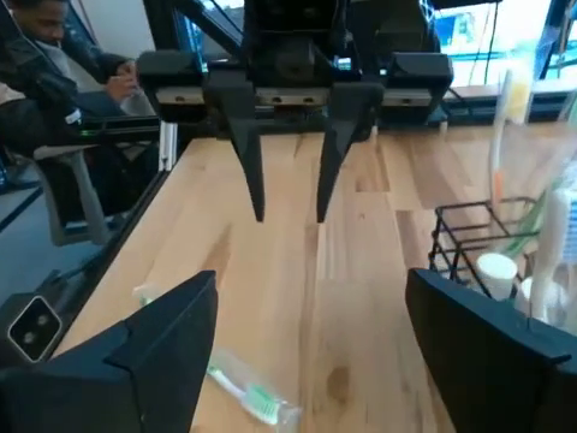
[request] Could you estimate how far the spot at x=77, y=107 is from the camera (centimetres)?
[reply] Depth: 68.4 centimetres.
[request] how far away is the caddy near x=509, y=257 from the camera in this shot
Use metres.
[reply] 0.239 metres, roughly.
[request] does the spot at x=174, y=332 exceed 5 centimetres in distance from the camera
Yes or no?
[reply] Yes.
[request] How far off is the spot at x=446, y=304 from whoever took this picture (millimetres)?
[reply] Looks like 85 millimetres.
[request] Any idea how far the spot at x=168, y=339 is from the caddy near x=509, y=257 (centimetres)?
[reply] Estimated: 23.1 centimetres.
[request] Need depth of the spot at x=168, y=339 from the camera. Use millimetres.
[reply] About 70 millimetres.
